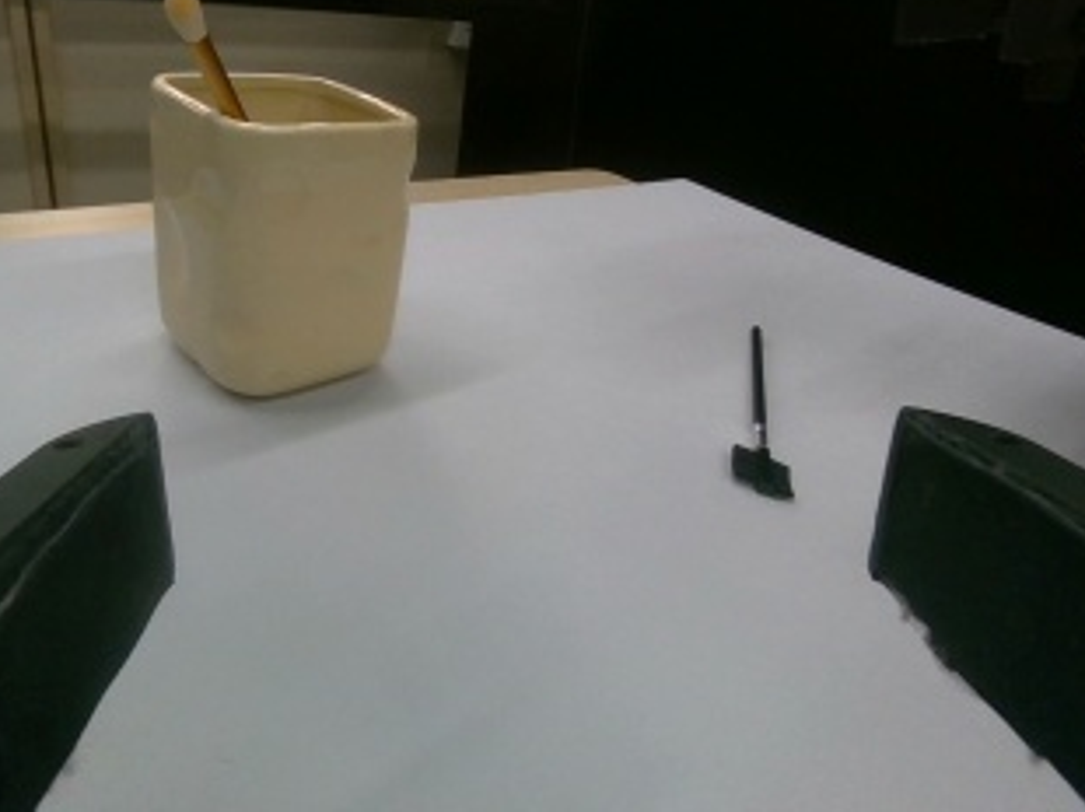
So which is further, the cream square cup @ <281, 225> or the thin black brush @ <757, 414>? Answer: Probably the thin black brush.
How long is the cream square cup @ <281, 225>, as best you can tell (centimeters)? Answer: Probably 13.7 cm.
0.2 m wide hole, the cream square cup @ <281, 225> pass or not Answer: yes
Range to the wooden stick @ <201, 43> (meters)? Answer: Maybe 0.237 m.
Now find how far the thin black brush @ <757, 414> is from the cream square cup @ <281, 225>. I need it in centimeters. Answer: Somewhere around 23.0 cm.
